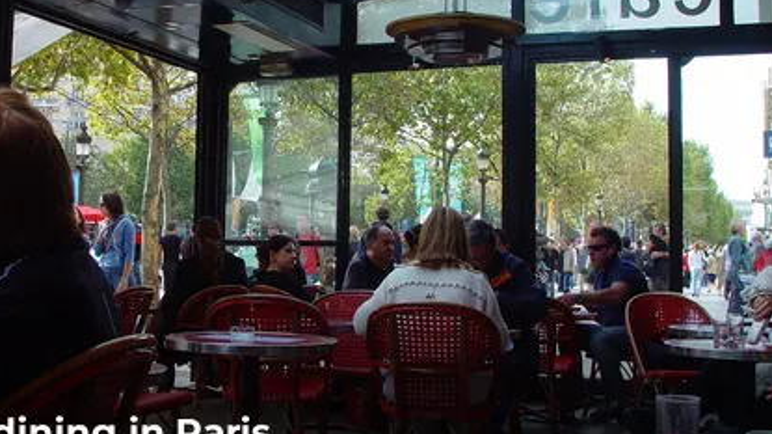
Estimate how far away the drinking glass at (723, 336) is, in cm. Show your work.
Opposite edges: (723, 320), (723, 348)
Physical size ~ 12.2 cm
Size in pixels = 348 - 320 = 28 px
Focal length ~ 980 px
Distance from the camera = focal length * physical size / size in pixels = 980 * 12.2 / 28 = 427.0 cm
